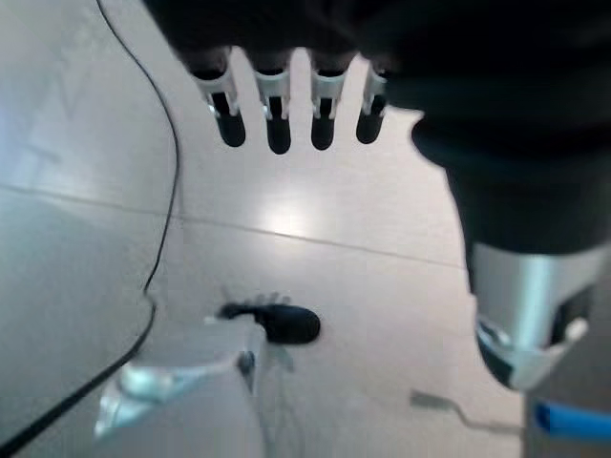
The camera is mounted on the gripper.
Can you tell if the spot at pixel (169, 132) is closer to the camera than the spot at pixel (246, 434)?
no
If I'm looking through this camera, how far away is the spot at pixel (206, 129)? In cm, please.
62.9
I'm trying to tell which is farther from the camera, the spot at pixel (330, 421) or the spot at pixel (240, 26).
spot at pixel (330, 421)
